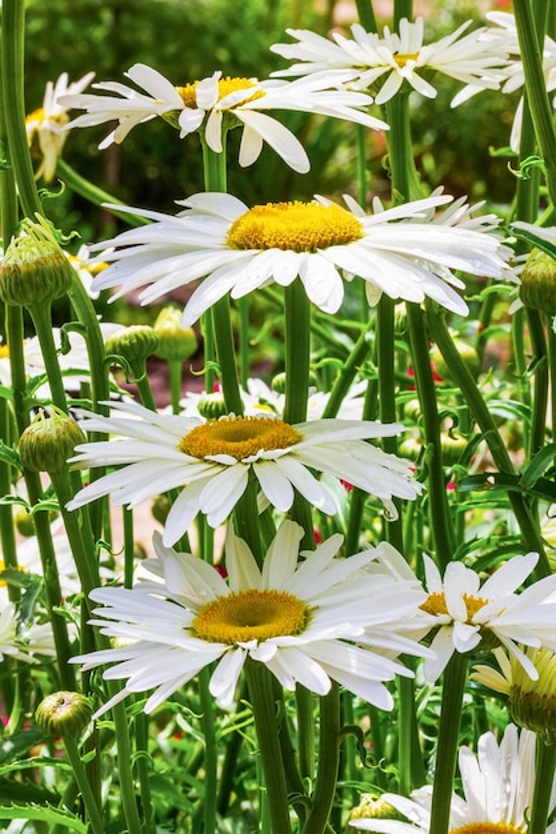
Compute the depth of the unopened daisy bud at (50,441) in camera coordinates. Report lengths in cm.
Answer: 44.4 centimetres.
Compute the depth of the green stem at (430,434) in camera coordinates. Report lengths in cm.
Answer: 51.2 centimetres.
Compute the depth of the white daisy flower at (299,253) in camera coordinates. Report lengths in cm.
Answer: 42.0 centimetres.
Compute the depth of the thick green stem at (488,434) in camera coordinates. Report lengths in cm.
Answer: 49.8 centimetres.
